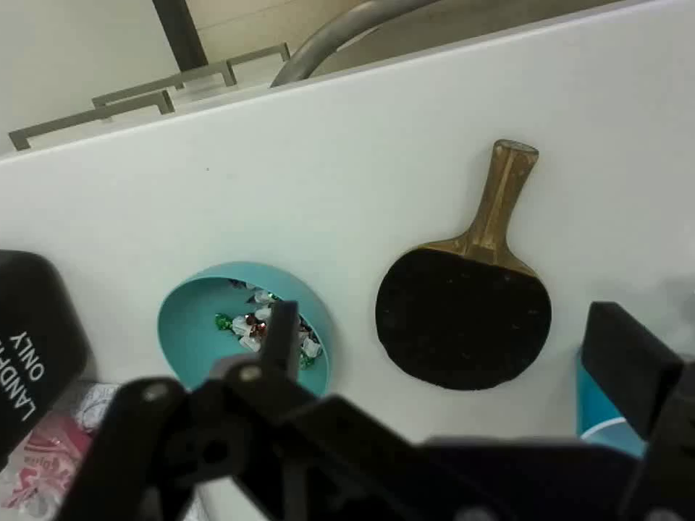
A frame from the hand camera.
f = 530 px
Input: How far does the spot at pixel (570,281) lie from the point of view of this shot? Reply in plain English.
Output: Roughly 17.2 in from the viewpoint.
Input: For this image, is the spot at pixel (365,476) less than 5.9 in away from the camera? Return a boolean.
Output: True
Input: Not the pixel distance, the real one: how far is the spot at pixel (389,217) from the spot at pixel (413,160)? Reply in plain English.
Output: Straight line: 2.1 in.
Input: From where this photo was taken, how far away is the spot at pixel (218,244)? Reply in plain English.
Output: 19.9 in, roughly.
Input: Judging from the image, how far is the spot at pixel (558,116) from the spot at pixel (365,476)? Reply in plain English.
Output: Close to 14.0 in.
Input: Report the depth value at the spot at pixel (413,160). Reply in plain English.
Output: About 16.4 in.
Input: From where the camera stands, is the spot at pixel (389,217) or the spot at pixel (594,168) closer? Reply in plain English.
Output: Closer: the spot at pixel (594,168)
Input: Tell me how far into the scene the spot at pixel (558,116) sits, measured from the camera. Reply in plain English.
Output: About 14.8 in from the camera.
